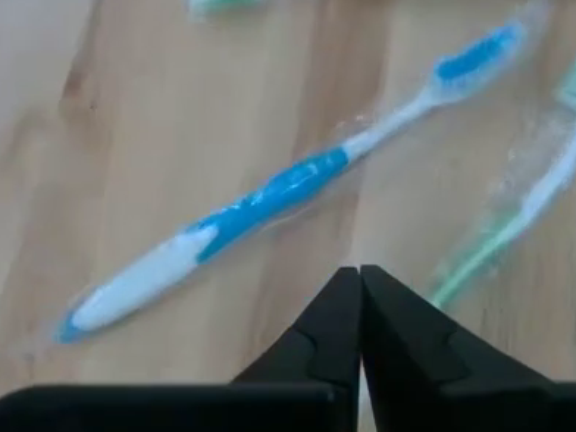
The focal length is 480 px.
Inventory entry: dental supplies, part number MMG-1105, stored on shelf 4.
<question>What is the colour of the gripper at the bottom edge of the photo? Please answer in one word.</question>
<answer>Black</answer>
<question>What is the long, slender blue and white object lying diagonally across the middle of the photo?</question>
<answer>It is a toothbrush in a clear plastic wrapper.</answer>
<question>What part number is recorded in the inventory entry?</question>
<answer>The recorded part number is MMG-1105.</answer>
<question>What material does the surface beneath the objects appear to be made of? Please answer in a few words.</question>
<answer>Light-coloured wood</answer>
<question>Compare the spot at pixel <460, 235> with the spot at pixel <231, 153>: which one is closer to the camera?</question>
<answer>The spot at pixel <460, 235> is closer.</answer>
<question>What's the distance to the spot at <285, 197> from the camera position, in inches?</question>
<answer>Around 6.3 inches.</answer>
